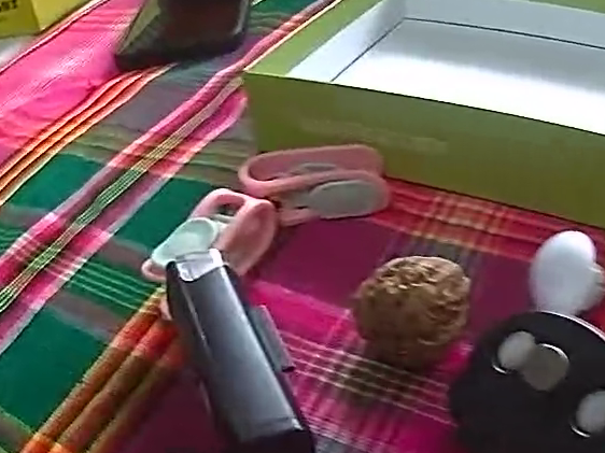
- If this image were displayed mirrored, would the brown ball seen at x=412, y=309 show up on the right or left half?
- Left.
- To help a person at the camera spot the black disc seen at x=543, y=409, should I tell them it's right or left of the brown ball seen at x=412, y=309?
- Right.
- If the robot was trying to centre the black disc seen at x=543, y=409, did its aim overshoot to the right?
- No.
- Which side of the photo, top or bottom, should a crop start from so that the brown ball seen at x=412, y=309 disappears before the black disc seen at x=543, y=409?
- Top.
